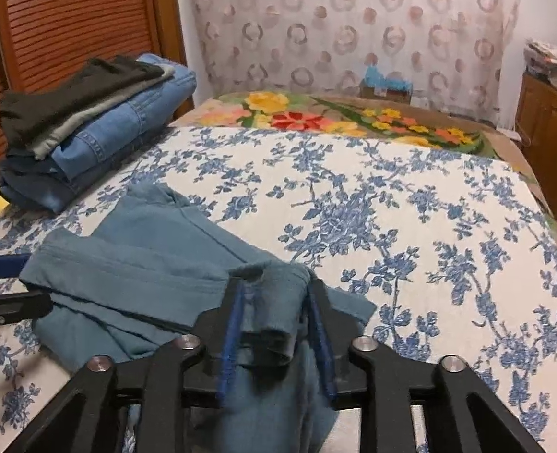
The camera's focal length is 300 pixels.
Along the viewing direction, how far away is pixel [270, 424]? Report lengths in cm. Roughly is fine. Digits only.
11

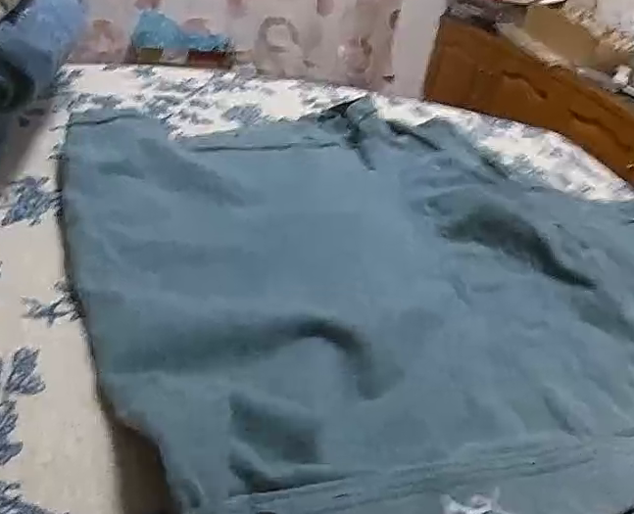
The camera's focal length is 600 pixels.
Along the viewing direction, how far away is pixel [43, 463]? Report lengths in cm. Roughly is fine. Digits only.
13

